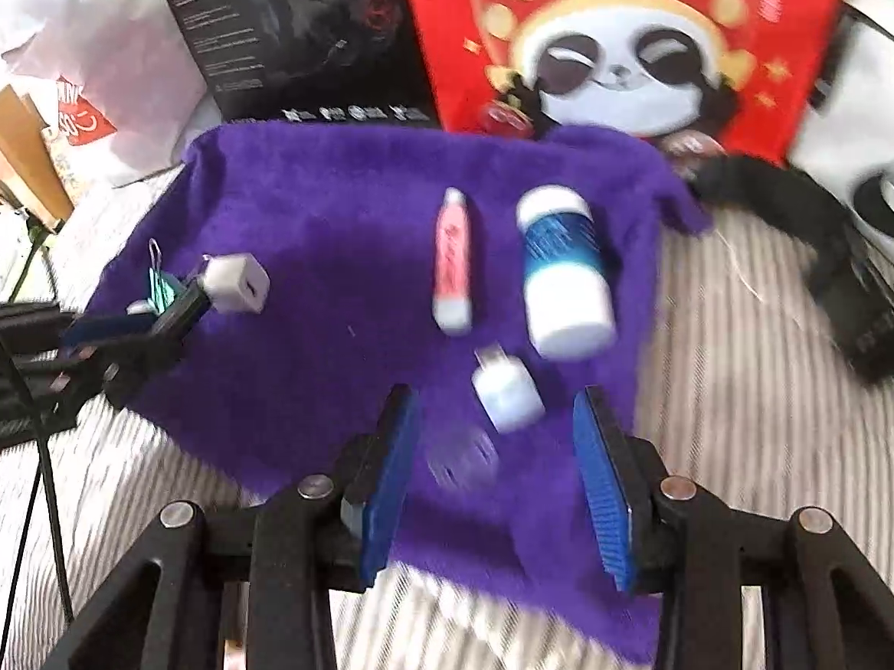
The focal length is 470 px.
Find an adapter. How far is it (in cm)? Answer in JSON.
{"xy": [507, 390], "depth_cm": 18.5}
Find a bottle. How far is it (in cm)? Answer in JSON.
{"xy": [564, 272], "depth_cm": 19.8}
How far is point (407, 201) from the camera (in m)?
0.280
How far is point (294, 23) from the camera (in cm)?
26.5
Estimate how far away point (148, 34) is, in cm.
26.1
